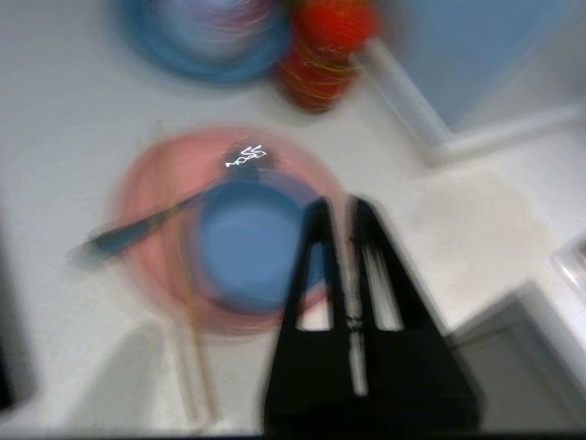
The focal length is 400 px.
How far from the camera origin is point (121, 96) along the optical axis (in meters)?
0.39

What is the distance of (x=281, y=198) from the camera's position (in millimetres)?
335

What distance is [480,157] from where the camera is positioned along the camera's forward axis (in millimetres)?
496

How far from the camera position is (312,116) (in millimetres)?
444

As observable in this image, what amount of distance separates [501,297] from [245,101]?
0.33 metres

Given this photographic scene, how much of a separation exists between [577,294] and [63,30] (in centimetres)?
61.4

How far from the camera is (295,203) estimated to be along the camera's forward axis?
338 millimetres

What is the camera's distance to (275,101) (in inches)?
17.33

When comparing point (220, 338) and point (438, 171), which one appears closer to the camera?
point (220, 338)

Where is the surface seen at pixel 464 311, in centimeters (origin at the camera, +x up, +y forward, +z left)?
(-8.7, 37.2, -16.4)

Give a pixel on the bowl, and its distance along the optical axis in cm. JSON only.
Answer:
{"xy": [249, 245], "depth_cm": 31.7}

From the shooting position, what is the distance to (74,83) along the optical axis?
1.254 feet

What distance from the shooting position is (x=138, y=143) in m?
0.37

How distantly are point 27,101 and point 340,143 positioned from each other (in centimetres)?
29.6

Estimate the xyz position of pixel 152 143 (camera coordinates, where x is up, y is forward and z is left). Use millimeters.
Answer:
(70, 373, 130)

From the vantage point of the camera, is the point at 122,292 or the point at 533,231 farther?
the point at 533,231

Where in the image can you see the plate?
(151, 183)

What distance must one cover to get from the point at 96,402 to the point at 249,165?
0.748ft
